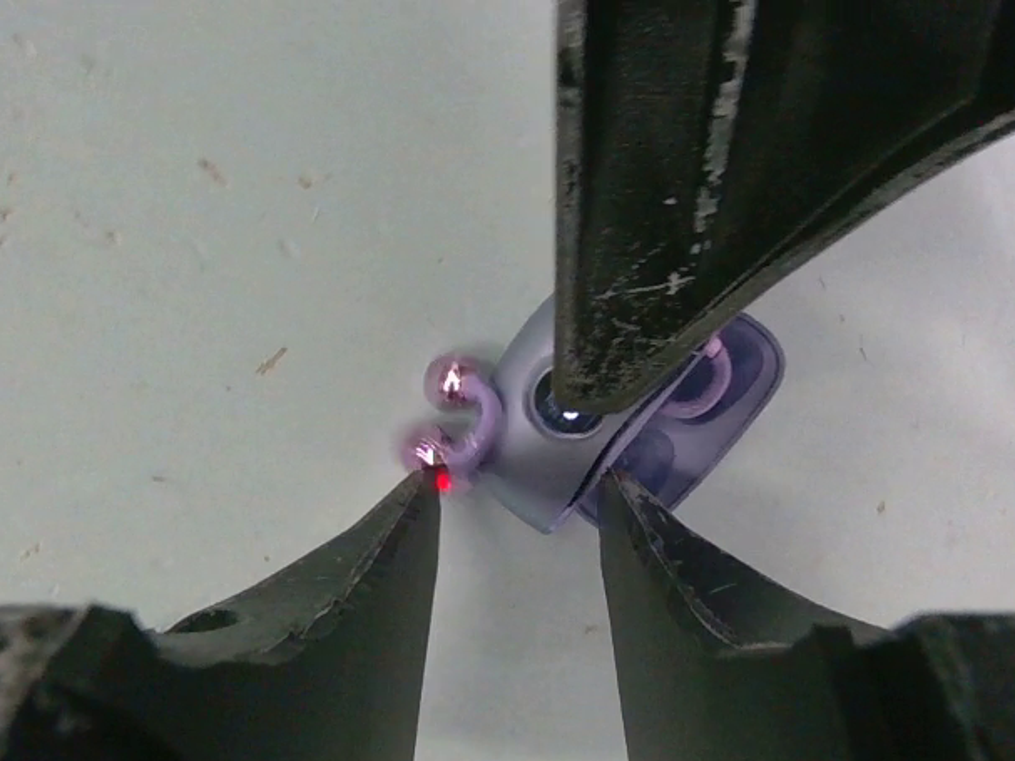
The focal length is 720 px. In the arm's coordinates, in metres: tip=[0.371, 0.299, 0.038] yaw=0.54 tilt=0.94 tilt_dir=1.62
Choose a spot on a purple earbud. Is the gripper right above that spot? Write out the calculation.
Purple earbud: pixel (459, 388)
Where the gripper would land: (495, 479)
Gap right in the picture ≈ -0.004 m
Gap up in the picture ≈ 0.020 m
Picture right, in the arm's axes = (cos(yaw), sin(yaw)) = (cos(0.54), sin(0.54)) = (0.858, 0.514)
Picture up, in the arm's axes = (-sin(yaw), cos(yaw)) = (-0.514, 0.858)
Move = gap right × picture right + gap up × picture up = -0.004 × (0.858, 0.514) + 0.020 × (-0.514, 0.858) = (-0.014, 0.015) m
Goal = tip + move = (0.371, 0.299) + (-0.014, 0.015) = (0.357, 0.314) m
Distance to move = √((-0.014)² + 0.015²) = 0.021 m
Lined up (within 0.02 m)? 0.021 ≥ 0.02, so no
